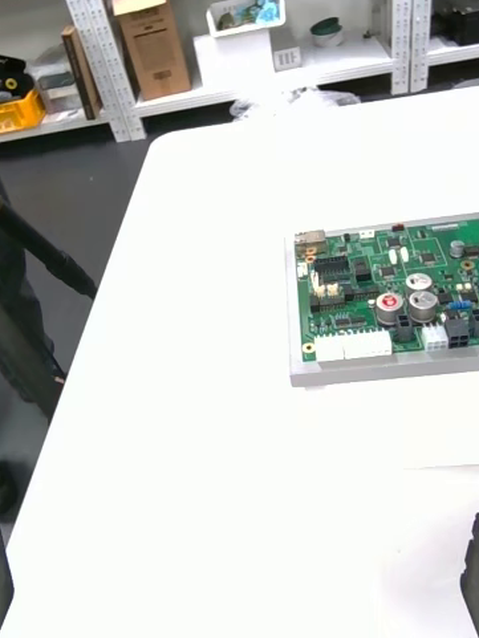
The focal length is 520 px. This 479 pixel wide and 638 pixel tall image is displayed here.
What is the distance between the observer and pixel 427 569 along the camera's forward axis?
0.388 meters

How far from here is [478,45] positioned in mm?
2275

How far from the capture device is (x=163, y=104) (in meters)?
2.471

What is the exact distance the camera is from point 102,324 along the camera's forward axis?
0.652 meters

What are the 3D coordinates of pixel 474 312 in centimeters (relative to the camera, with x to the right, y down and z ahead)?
(16.2, -0.5, 35.4)

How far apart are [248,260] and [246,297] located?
0.075 m

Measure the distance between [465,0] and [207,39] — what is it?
1.189 meters

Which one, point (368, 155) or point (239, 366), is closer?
point (239, 366)

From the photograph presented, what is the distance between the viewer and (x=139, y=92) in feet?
8.341

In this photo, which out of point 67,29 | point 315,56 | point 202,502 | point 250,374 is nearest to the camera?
point 202,502

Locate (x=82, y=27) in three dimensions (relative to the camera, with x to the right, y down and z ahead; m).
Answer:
(-0.686, -1.283, 2.231)

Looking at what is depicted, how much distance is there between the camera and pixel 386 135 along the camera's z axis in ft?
2.848

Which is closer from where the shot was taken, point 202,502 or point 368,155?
point 202,502

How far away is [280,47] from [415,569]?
8.603ft

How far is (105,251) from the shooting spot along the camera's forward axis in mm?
1906

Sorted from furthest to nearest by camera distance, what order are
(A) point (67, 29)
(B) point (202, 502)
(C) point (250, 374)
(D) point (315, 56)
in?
1. (D) point (315, 56)
2. (A) point (67, 29)
3. (C) point (250, 374)
4. (B) point (202, 502)

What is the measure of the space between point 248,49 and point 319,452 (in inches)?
91.20

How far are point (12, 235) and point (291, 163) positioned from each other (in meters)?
0.500

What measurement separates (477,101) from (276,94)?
1.703m

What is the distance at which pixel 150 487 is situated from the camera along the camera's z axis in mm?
478

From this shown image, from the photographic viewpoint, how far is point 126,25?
89.06 inches

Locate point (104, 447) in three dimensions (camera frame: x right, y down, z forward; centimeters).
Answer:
(-13.2, 12.6, 51.8)

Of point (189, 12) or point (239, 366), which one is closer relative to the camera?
point (239, 366)
